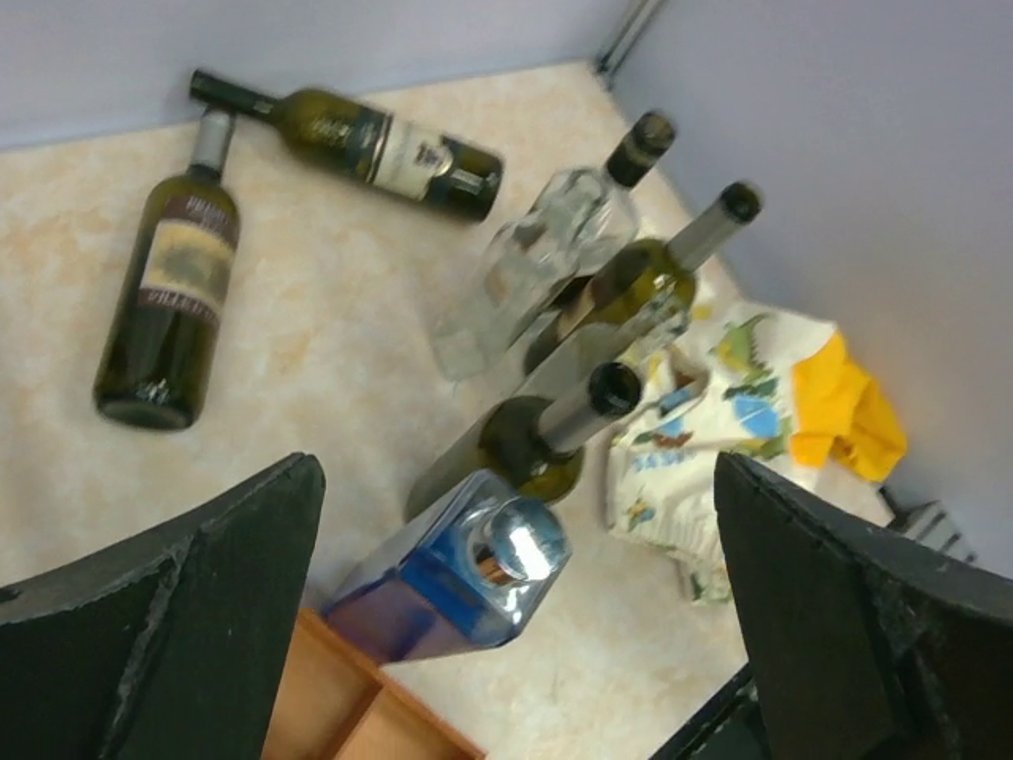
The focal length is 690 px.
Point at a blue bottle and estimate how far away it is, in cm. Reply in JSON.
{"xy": [442, 594], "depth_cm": 31.0}
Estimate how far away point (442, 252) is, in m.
0.699
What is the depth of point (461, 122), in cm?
78.3
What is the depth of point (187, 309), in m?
0.497
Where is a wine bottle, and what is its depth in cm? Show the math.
Position in the image: (339, 133)
Edge pixels: (192, 80), (497, 191)
Size in pixels = √((497 − 192)² + (191 − 80)²) = 325 px
True size ≈ 29.2 cm
Depth = focal length × true size / size in pixels = 690 × 29.2 / 325 = 62.0 cm
